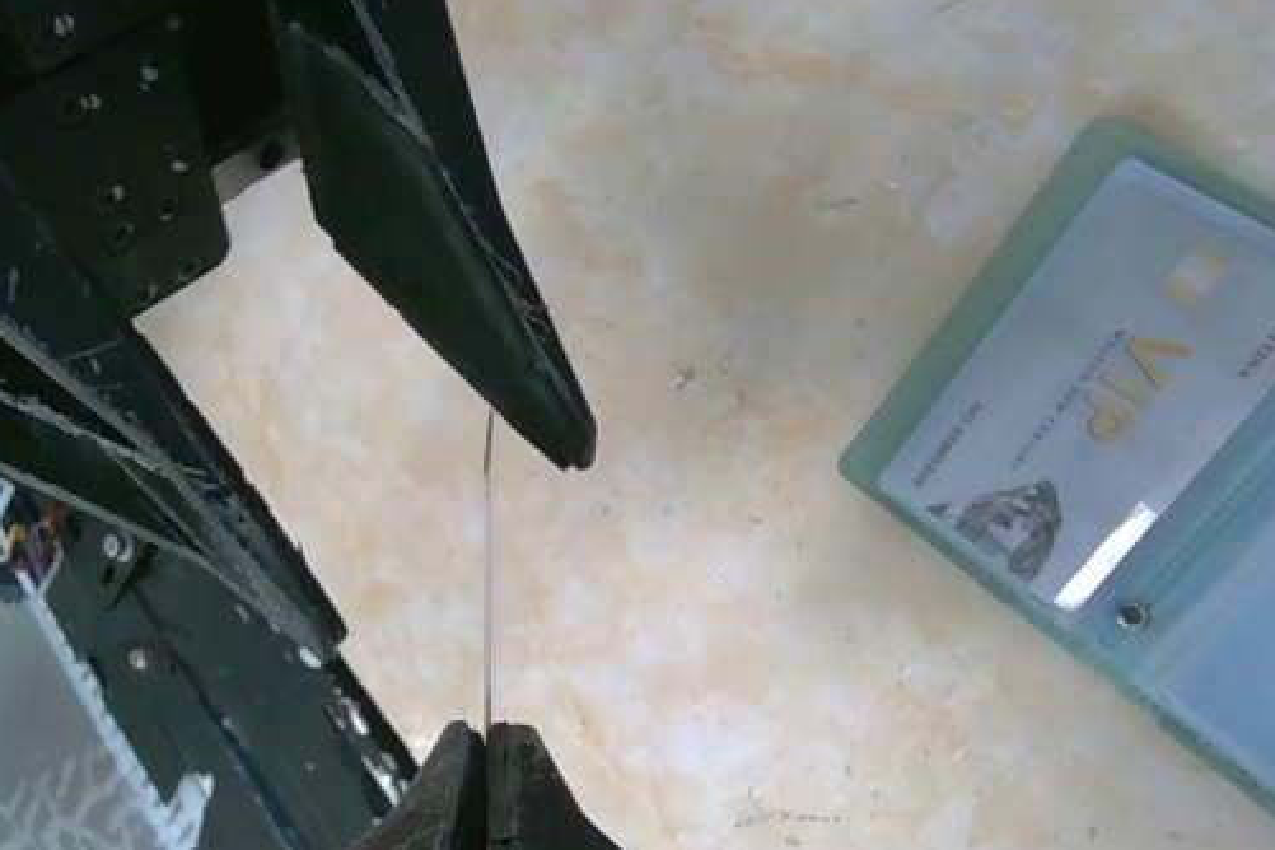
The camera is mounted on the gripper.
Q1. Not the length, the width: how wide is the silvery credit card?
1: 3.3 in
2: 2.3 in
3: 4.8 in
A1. 2: 2.3 in

